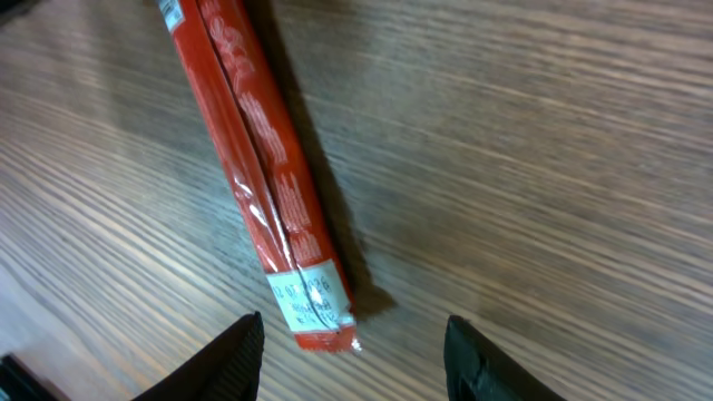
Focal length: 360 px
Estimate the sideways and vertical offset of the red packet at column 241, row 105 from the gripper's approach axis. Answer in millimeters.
Left: 32 mm, up: 53 mm.

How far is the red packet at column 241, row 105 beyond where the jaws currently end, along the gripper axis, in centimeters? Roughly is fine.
Approx. 3 cm.

